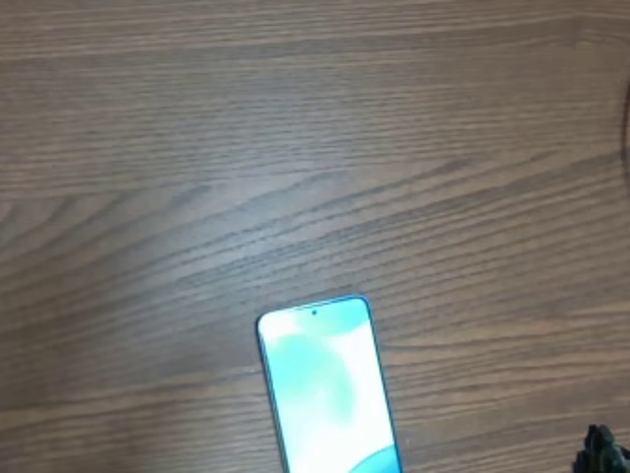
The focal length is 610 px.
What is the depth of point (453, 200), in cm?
43.0
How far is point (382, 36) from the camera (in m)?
0.430
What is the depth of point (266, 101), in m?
0.408
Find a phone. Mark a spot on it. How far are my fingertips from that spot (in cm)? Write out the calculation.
Where the fingertips would meet: at (286, 470), depth ~ 9.5 cm
Phone: at (331, 404), depth ~ 39.2 cm
Forward = object depth - fingertip depth = 39.2 - 9.5 = 29.7 cm
Right of the fingertips ~ 2.6 cm
Down from the fingertips ~ 6.3 cm
Straight-line distance = sqrt(forward**2 + right**2 + down**2) = sqrt(29.7**2 + 2.6**2 + 6.3**2) = 30.5 cm
